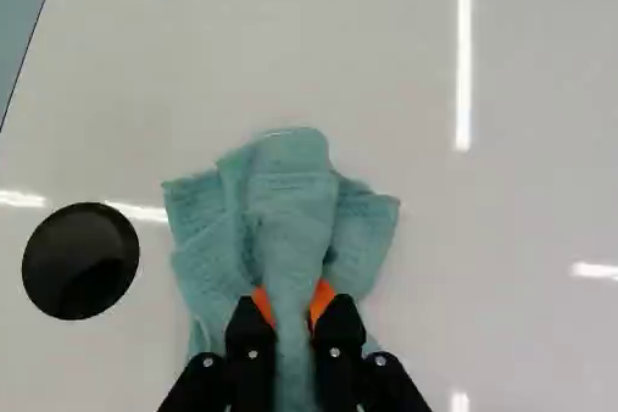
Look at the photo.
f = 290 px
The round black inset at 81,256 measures 9.0 cm across.
